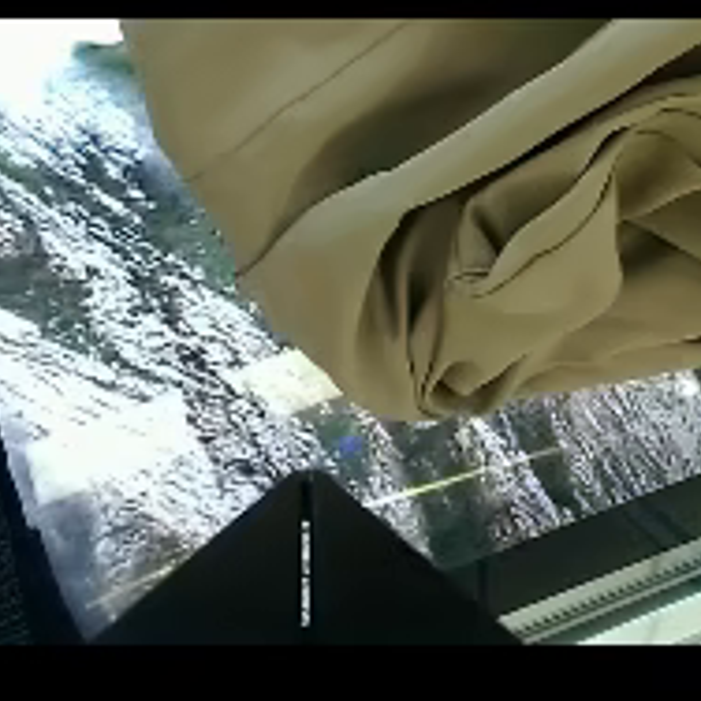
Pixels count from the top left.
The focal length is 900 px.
Q: camera to the point at [128, 322] distance pls
Use mm.
A: 317 mm.
Q: So how far away from us is the point at [20, 180] in this picture in mm?
A: 294 mm.
Q: camera to the point at [195, 329] distance pls
Use mm.
A: 323 mm.
Q: For my depth test, please say which of the point at [505, 456] and the point at [91, 128] is the farther object.
A: The point at [505, 456].
Q: In this picture, how far from the camera is the point at [132, 367] in mm?
A: 323 mm.
Q: What distance separates the point at [348, 453] from the camera in mm?
A: 352 mm.
Q: If I drew a straight line from the point at [128, 322] to the point at [91, 128], how long would it be in mm?
A: 69 mm.
